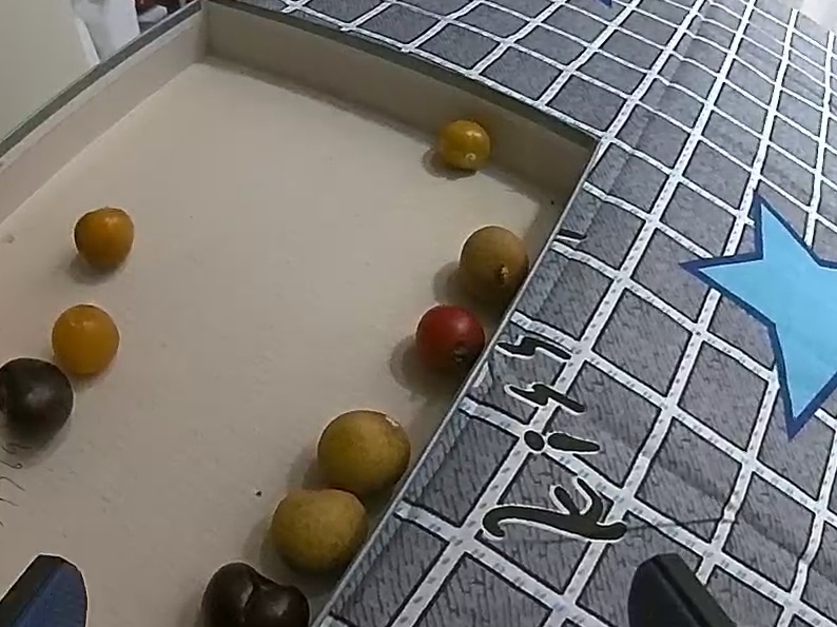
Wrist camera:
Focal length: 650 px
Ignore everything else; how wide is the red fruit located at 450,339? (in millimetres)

22 mm

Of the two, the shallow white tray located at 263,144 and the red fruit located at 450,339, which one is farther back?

the shallow white tray

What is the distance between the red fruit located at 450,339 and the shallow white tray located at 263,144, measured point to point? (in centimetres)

13.3 cm

